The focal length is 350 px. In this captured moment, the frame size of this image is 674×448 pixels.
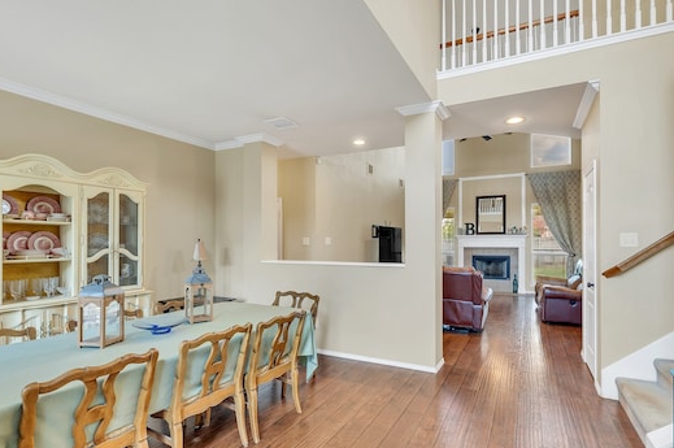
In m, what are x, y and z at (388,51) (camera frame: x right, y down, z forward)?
(0.39, -1.25, 2.58)

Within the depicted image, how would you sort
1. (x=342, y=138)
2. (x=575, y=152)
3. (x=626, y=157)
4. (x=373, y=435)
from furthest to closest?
(x=575, y=152) → (x=342, y=138) → (x=626, y=157) → (x=373, y=435)

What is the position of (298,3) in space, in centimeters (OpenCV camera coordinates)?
(-21, -126, 209)

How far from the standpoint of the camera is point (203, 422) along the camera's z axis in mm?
2535

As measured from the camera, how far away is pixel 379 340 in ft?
12.3

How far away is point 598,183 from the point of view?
2.96m

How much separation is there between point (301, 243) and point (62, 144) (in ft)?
10.6

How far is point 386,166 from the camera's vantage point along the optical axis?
27.5 ft

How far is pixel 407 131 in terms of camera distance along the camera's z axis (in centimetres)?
367

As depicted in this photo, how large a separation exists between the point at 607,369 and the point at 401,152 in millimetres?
7143

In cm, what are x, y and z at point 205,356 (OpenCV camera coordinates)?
(-77, 79, 207)

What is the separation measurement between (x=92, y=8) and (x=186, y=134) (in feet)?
8.21

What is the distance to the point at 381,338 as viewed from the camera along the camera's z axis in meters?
3.73

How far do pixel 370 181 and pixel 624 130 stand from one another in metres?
5.07

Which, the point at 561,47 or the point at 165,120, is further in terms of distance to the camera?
the point at 165,120

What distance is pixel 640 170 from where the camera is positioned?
272cm

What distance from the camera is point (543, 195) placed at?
810cm

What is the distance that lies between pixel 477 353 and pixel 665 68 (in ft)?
10.6

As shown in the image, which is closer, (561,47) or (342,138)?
(561,47)

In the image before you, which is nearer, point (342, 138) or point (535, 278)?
point (342, 138)

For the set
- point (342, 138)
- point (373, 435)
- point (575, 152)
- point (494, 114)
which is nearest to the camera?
point (373, 435)

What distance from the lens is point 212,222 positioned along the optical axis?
16.5 feet

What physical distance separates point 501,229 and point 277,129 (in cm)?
666
